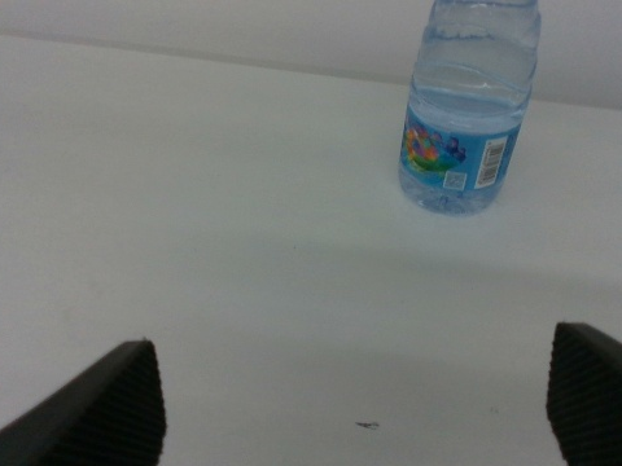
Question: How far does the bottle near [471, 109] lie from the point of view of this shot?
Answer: ~33.3 cm

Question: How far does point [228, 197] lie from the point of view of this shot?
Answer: ~38.3 cm

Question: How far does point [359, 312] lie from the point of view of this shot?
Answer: ~31.3 cm

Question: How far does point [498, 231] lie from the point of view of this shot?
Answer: ~37.0 cm

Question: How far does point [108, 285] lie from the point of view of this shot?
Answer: ~31.9 cm

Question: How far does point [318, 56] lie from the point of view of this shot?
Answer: ~57.2 cm

